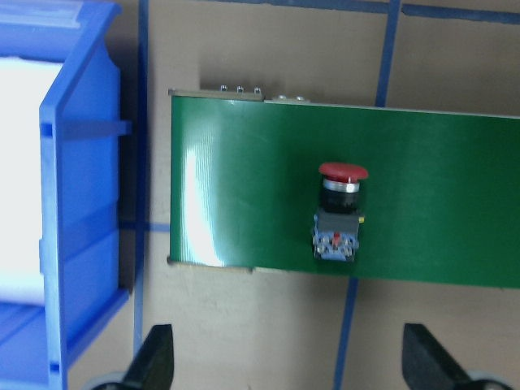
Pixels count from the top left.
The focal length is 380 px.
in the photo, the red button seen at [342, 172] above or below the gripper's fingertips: above
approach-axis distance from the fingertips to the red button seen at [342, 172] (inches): 6
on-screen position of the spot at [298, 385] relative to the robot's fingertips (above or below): below
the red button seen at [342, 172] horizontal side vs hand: right
